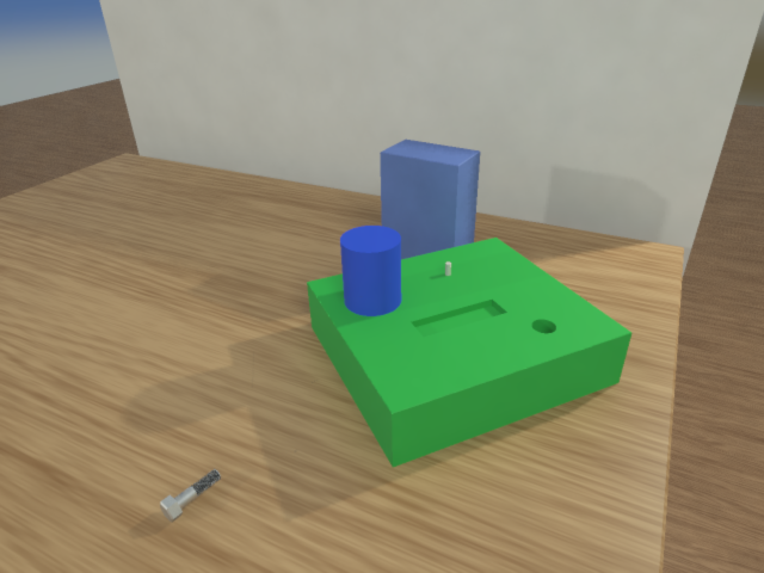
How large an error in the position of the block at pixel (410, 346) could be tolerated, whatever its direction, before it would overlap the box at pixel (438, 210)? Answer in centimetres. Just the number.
0.5
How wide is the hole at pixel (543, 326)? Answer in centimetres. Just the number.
1.7
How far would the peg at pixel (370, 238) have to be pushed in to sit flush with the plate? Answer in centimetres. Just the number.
5.3
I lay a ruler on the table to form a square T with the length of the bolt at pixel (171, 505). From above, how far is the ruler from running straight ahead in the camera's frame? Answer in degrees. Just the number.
50
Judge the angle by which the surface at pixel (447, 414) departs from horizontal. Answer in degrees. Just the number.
90
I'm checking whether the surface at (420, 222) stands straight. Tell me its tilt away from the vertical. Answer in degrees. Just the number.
0
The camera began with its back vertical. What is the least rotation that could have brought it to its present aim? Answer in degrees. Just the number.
31
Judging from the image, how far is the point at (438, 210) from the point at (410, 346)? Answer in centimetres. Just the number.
16.8
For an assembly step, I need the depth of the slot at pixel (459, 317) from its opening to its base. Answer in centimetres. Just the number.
0.6
